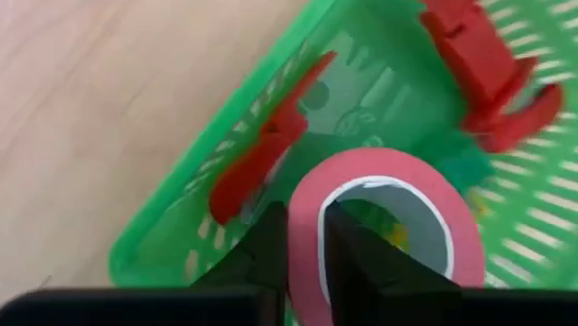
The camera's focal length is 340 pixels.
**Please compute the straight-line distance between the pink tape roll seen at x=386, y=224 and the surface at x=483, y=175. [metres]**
0.049 metres

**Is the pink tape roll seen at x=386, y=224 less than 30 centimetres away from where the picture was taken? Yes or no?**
yes

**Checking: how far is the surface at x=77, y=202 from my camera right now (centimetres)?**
12.6 centimetres

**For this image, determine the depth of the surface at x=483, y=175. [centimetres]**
14.3 centimetres

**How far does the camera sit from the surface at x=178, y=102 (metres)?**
0.128 metres

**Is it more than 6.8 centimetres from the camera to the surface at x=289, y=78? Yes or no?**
yes

